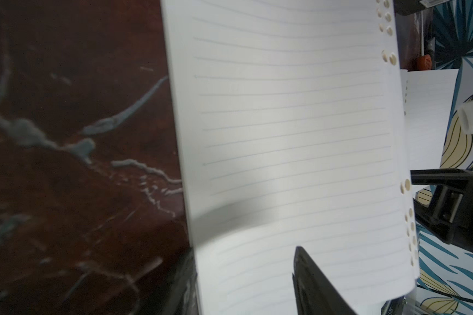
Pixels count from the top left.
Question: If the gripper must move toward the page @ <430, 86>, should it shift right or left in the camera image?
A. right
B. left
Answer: A

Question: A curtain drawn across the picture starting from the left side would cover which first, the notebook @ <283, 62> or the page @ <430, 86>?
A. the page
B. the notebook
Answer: B

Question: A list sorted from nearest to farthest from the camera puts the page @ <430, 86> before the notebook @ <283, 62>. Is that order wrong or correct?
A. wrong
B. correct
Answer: A

